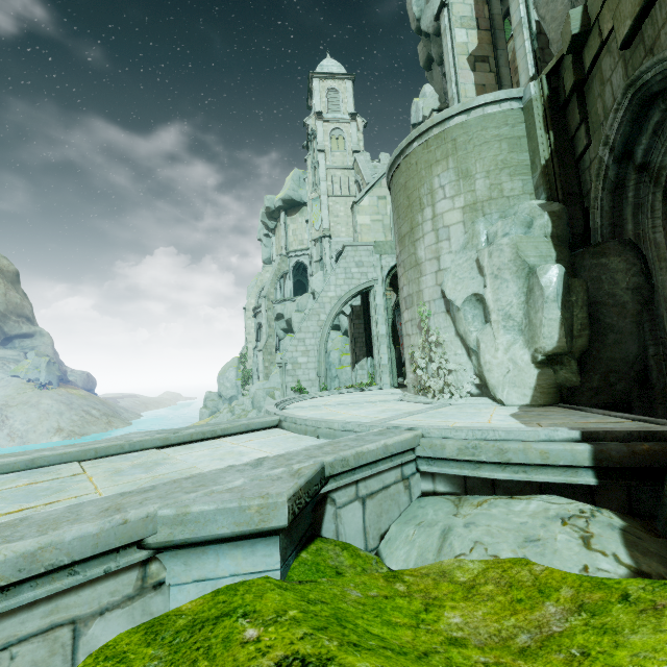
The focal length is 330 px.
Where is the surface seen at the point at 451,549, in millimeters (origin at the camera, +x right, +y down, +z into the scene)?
(1144, 2092, 3227)

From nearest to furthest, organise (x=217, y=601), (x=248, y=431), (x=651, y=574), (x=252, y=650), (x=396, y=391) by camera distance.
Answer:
(x=252, y=650) → (x=217, y=601) → (x=651, y=574) → (x=248, y=431) → (x=396, y=391)

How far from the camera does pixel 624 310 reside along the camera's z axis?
6707 millimetres

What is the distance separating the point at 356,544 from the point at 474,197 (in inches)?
331

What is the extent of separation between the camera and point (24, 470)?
175 inches

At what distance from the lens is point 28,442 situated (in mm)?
37906

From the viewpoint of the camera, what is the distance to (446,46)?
595 inches

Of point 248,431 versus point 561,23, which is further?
point 561,23

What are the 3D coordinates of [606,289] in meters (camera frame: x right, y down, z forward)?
(5.59, -0.91, 6.84)

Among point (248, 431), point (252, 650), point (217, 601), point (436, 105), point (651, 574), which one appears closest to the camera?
point (252, 650)

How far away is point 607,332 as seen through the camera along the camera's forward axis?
6.84m

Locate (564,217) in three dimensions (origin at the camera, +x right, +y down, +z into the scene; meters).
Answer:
(5.27, -2.65, 7.61)

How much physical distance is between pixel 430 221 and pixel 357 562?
8.60m

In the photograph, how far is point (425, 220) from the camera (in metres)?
9.53

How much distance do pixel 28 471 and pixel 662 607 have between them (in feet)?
20.6

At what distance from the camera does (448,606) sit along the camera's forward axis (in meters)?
2.11

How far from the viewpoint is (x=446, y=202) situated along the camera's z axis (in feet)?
29.7

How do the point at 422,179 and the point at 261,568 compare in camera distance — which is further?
the point at 422,179

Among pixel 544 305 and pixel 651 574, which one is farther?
pixel 544 305

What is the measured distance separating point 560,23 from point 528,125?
6.70 feet

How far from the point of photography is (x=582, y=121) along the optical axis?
7402 millimetres

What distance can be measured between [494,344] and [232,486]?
22.2 ft

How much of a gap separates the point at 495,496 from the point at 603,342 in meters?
4.90
